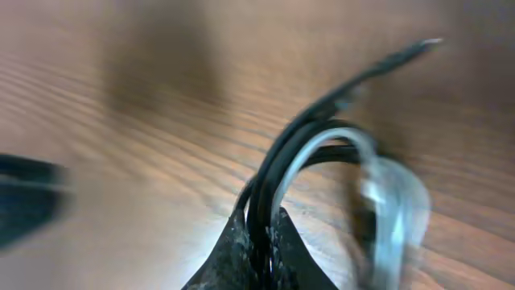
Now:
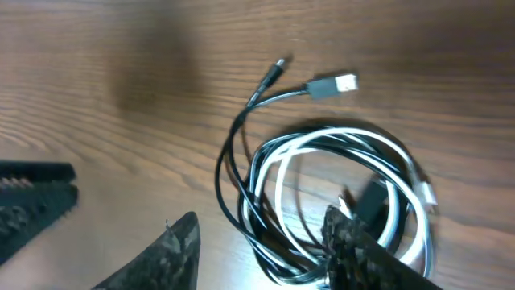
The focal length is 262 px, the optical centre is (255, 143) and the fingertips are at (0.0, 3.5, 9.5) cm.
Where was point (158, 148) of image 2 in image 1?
[174, 158]
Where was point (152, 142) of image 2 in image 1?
[166, 150]
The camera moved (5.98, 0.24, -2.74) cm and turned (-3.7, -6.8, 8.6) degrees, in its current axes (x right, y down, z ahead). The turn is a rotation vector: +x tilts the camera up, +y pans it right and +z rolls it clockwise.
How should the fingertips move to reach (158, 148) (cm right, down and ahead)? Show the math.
Same point in image 1: (174, 158)
Lens distortion: small
Corrected for the turn = (174, 158) rotated by (3.7, 6.8, -8.6) degrees = (209, 150)
Parallax in x = 209 - 158 = 51 px
Pixels from centre = 209 - 255 = -46 px
Depth = (focal length · move right - pixels from centre · move ahead) / parallax = (262 · 5.98 - (-46) · (-2.74)) / 51 = (1566.76 - 126.04) / 51 = 1440.72 / 51 = 28.2 cm
Right of the camera = (x - centre x) · depth / focal length = (158 - 255) · 28.2 / 262 = -10.4 cm
Down from the camera = (y - centre y) · depth / focal length = (148 - 143) · 28.2 / 262 = 0.5 cm
From the fingertips = (right, down, depth) - fingertips = (-10.4, 0.5, 28.2) - (0.0, 3.5, 9.5) = (-10.4, -3.0, 18.7) cm
Between the fingers? no
